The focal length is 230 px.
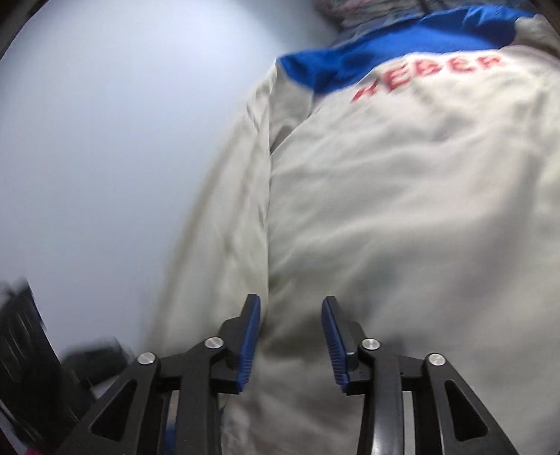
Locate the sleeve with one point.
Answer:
(233, 212)

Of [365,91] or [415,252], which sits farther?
[365,91]

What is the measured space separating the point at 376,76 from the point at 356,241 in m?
0.24

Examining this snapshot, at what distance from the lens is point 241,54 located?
509mm

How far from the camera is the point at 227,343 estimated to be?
8.1cm

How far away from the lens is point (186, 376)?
0.194ft

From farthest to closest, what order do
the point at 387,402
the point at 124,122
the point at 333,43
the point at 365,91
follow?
1. the point at 333,43
2. the point at 124,122
3. the point at 365,91
4. the point at 387,402

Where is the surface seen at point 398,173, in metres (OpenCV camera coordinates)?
(0.100, -0.047, 0.171)

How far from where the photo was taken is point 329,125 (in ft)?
0.93

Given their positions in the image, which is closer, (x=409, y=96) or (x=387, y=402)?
(x=387, y=402)

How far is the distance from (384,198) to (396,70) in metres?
0.20

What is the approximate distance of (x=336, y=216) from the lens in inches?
7.85

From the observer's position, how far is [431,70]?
180mm

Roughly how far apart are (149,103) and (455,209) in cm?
55.6

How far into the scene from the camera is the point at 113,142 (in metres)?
0.34

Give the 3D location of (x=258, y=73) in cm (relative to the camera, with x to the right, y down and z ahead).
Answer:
(-6.2, -43.3, 53.1)

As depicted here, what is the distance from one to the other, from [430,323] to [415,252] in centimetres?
5.0

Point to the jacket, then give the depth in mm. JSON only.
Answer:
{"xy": [414, 205], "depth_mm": 151}

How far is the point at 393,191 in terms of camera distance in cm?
17.0
